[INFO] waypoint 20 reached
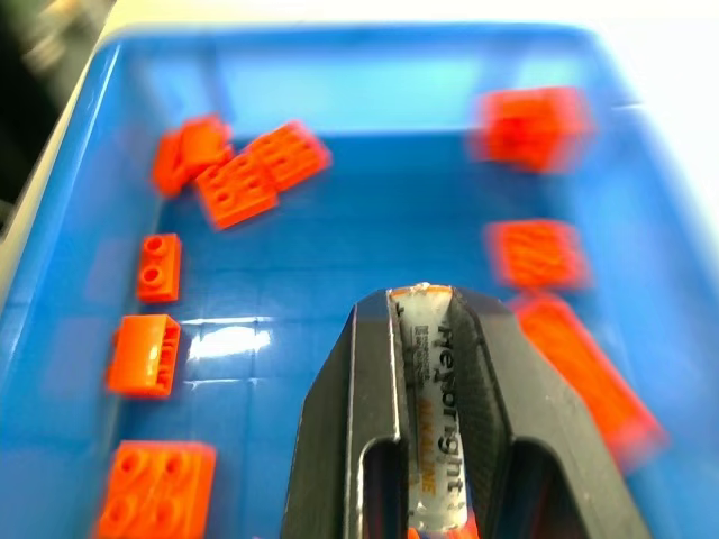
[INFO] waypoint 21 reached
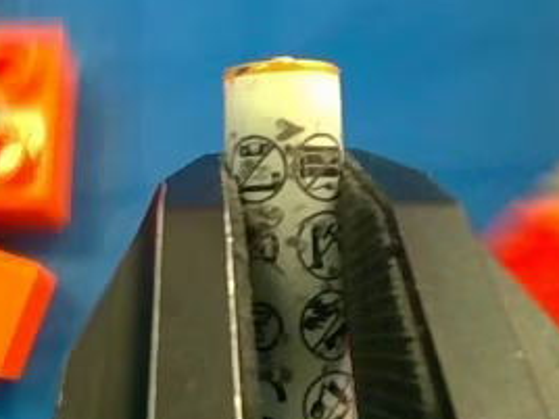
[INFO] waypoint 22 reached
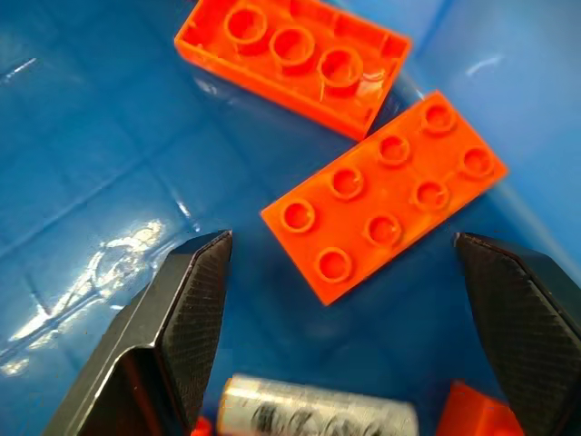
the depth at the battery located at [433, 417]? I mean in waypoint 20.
I'd estimate 8.4 centimeters.
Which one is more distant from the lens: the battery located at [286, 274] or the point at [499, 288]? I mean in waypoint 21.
The battery located at [286, 274] is the farther one.
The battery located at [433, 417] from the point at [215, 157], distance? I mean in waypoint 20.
My estimate is 18.2 centimeters.
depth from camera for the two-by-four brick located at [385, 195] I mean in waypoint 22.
Somewhere near 9.4 centimeters.
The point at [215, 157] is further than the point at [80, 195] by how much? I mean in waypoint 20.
Roughly 5.5 centimeters farther from the camera.
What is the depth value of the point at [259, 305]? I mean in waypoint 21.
Depth: 9.5 centimeters.
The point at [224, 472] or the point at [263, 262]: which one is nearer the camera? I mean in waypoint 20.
That would be the point at [224, 472].
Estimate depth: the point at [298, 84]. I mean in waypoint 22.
Around 10.3 centimeters.
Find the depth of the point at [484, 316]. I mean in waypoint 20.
It's roughly 7.5 centimeters from the lens.
